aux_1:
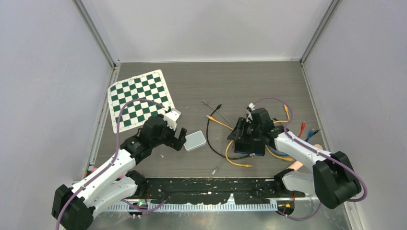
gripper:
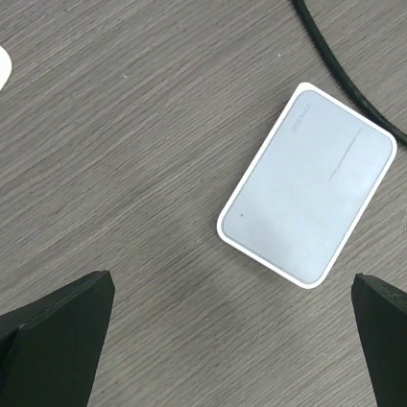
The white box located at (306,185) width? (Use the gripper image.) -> 6.9 cm
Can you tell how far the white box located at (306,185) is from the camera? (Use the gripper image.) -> 23.4 cm
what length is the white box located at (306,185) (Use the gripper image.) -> 10.2 cm
